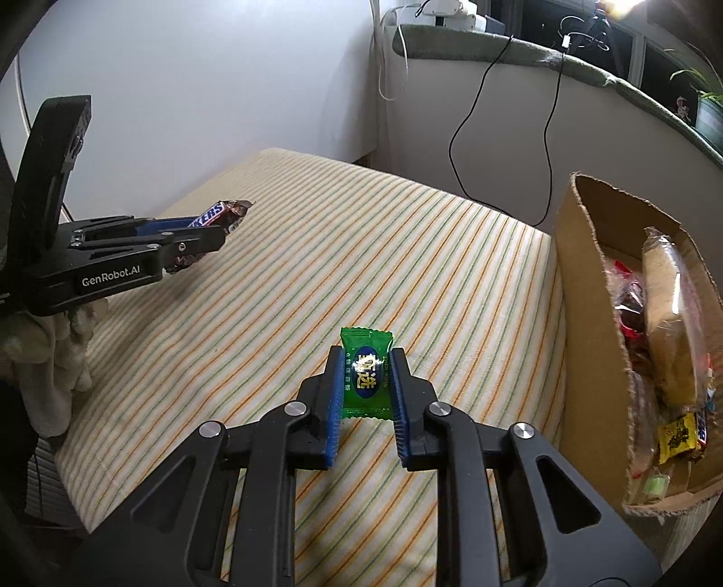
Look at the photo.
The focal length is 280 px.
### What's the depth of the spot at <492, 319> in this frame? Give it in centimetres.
16.5

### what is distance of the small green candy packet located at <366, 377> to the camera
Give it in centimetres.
11.2

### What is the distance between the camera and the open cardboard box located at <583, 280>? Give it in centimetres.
13.8

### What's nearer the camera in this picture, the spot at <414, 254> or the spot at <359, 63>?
spot at <414, 254>

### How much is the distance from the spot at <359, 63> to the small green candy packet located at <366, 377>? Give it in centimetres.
58.8

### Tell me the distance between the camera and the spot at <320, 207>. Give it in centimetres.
24.9

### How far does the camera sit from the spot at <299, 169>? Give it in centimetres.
30.3

